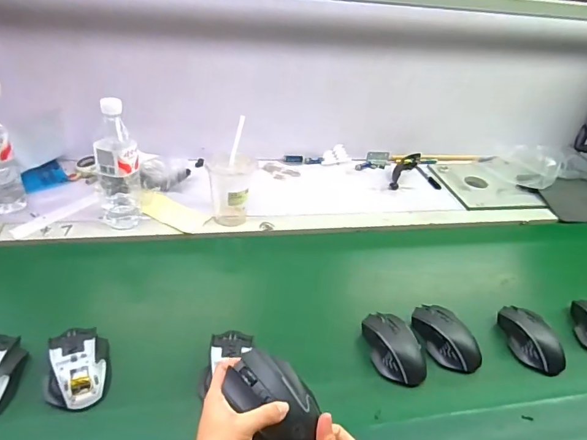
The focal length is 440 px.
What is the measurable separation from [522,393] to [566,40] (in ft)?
2.74

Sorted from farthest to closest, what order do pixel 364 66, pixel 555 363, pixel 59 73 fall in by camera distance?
pixel 364 66 > pixel 59 73 > pixel 555 363

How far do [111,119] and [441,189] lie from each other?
0.73 m

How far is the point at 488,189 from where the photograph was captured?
106.0cm

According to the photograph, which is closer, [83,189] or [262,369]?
[262,369]

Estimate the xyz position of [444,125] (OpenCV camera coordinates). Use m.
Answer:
(0.387, -0.243, 1.124)

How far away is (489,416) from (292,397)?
30.0cm

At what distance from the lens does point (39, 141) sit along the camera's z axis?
2.959 feet

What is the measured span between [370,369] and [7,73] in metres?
0.82

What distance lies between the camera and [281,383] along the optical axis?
44.3cm

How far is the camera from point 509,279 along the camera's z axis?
80.6 centimetres

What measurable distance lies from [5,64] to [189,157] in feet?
1.25

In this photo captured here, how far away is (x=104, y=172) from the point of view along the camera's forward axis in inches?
28.99

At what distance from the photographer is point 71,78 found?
85.3 cm

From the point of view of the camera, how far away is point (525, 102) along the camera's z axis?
1.11m

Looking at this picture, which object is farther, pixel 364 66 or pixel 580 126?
pixel 580 126

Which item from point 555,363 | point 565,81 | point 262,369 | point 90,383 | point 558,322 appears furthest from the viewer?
point 565,81

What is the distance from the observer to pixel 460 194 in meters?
1.02

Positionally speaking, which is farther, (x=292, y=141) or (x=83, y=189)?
(x=292, y=141)

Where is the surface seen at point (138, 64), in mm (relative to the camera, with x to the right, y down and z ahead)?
(-310, -313, 879)

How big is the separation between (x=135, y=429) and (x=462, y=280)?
572 millimetres

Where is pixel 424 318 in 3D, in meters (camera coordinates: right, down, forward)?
(0.197, 0.148, 0.659)

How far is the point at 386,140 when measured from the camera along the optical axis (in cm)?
111.9
